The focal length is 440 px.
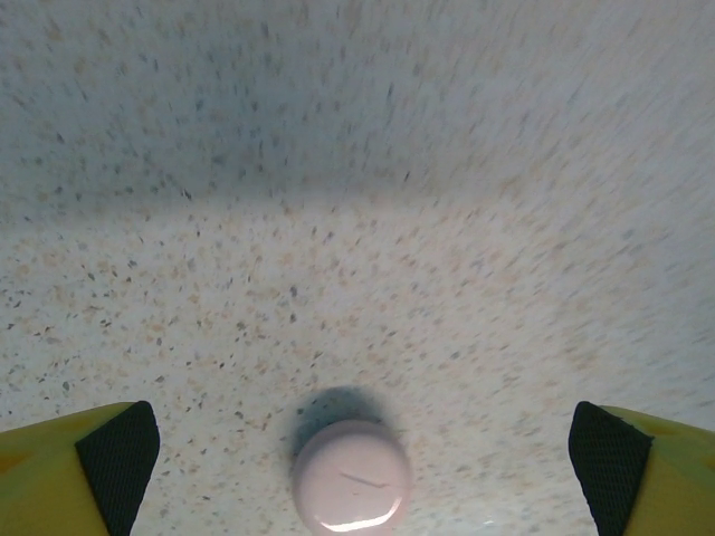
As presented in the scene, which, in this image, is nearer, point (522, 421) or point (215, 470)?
point (215, 470)

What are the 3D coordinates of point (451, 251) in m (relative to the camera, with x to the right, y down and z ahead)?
(0.044, -0.007, 0.204)

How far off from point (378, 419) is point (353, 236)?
83mm

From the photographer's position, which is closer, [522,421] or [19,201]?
[19,201]

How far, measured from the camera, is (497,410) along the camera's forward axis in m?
0.203

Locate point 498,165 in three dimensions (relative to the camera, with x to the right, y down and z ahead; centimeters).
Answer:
(6.9, -4.9, 21.1)

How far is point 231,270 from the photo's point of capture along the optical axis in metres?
0.188

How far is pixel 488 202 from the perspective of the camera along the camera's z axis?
8.22 inches

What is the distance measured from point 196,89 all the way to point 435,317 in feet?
0.485

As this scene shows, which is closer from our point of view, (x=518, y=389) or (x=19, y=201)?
(x=19, y=201)

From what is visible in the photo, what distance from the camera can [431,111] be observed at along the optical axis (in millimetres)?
207

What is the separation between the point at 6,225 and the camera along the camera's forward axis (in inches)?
6.89

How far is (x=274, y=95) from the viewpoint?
19.6cm

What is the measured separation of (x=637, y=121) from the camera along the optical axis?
0.738ft

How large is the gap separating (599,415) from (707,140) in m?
0.226

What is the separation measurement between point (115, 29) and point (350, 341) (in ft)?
0.558

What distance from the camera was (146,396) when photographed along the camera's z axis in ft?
0.589

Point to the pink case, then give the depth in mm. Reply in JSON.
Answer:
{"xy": [349, 476], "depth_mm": 171}
